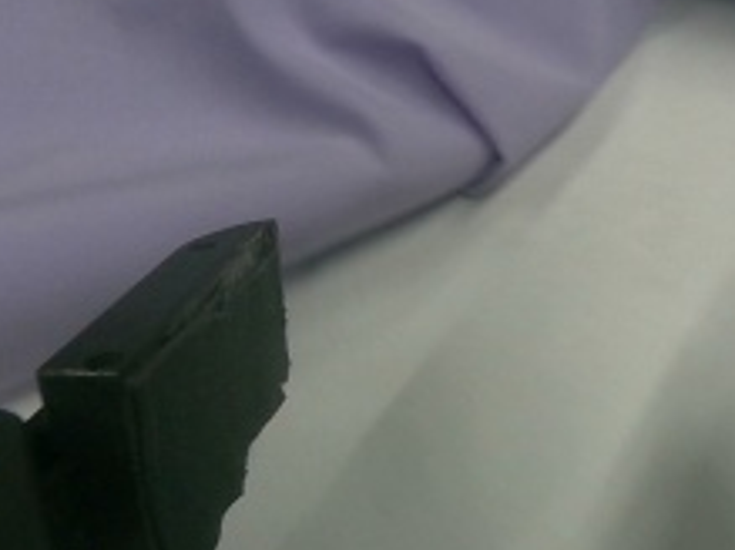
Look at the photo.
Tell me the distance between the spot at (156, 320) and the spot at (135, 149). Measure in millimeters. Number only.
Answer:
64
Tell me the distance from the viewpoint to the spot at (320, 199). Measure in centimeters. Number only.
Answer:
12.4
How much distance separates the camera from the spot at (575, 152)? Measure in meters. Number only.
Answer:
0.145
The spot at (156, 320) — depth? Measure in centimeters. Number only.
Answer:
7.3
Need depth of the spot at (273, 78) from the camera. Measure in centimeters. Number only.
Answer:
13.4
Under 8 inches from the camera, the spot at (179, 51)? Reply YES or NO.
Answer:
YES
